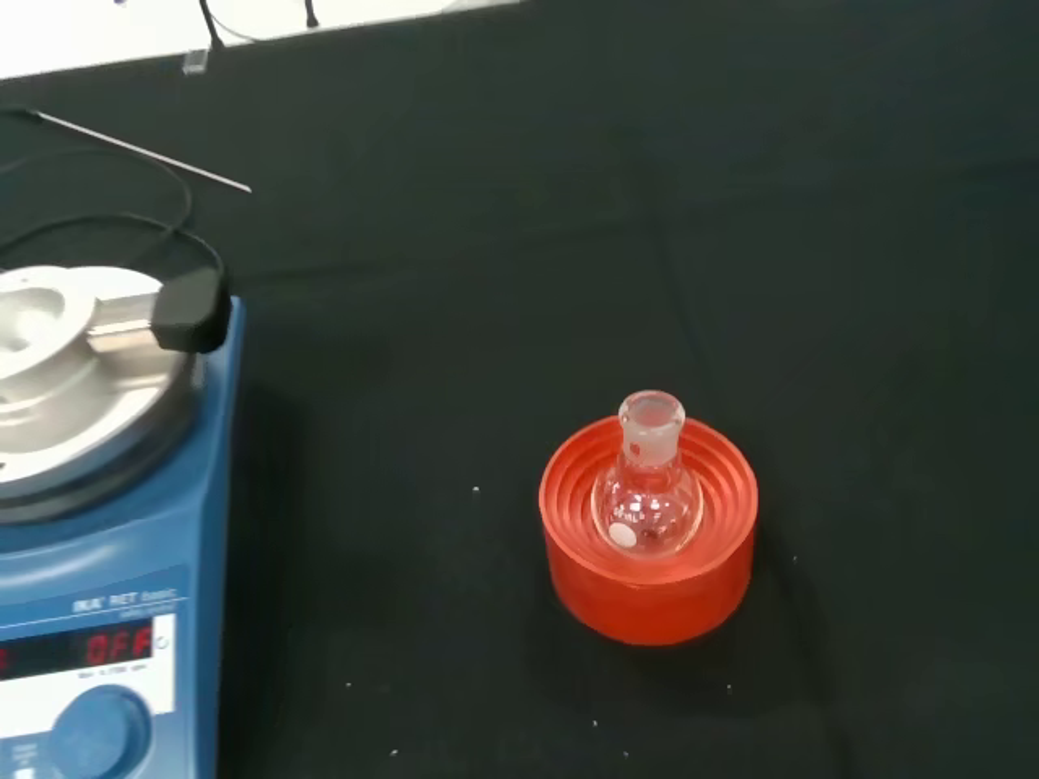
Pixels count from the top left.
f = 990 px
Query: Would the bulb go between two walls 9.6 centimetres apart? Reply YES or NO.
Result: YES
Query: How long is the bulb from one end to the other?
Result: It comes to about 7 centimetres.
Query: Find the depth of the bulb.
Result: The depth is 42 centimetres.
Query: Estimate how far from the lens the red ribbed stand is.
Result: Close to 41 centimetres.
